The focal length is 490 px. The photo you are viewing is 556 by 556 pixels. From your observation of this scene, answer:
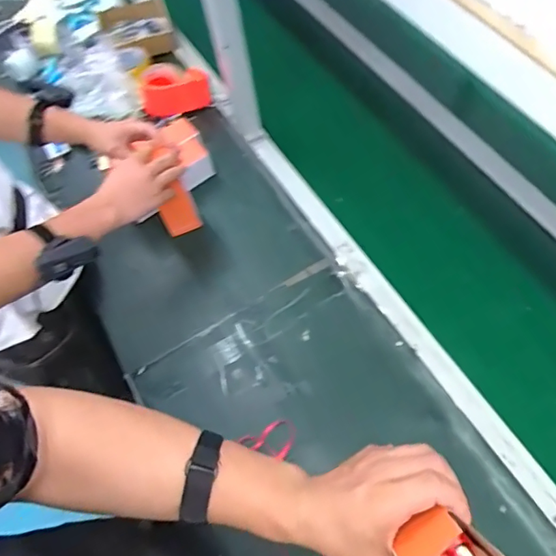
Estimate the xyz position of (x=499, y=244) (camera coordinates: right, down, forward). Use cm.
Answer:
(42.1, -6.4, 90.8)

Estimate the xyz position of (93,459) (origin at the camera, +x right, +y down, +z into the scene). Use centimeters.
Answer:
(-14.4, 14.2, 41.1)

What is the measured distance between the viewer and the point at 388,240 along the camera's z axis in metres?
1.046

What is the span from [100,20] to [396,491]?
1.242 meters

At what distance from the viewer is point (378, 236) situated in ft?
3.457

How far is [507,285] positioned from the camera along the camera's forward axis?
0.896 meters

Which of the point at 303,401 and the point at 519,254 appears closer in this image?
the point at 303,401

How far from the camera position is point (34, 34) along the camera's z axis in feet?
4.024

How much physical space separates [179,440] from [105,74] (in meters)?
0.877

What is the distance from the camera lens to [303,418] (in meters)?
0.778

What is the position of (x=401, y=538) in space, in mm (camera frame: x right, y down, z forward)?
(98, 203, 395)

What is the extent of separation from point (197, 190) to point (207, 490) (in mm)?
687

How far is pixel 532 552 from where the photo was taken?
2.177ft

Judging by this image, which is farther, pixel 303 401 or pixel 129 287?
pixel 129 287

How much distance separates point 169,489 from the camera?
16.84 inches

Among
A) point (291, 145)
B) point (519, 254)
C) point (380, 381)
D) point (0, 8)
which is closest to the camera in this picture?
point (380, 381)

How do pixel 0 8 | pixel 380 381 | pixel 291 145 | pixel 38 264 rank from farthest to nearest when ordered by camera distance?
pixel 0 8 → pixel 291 145 → pixel 380 381 → pixel 38 264

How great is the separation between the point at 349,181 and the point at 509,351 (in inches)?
18.20

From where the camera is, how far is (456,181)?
3.092ft

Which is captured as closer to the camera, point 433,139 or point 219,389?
point 219,389

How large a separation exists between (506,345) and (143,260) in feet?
2.278

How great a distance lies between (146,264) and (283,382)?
1.198ft

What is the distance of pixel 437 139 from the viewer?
3.092 ft
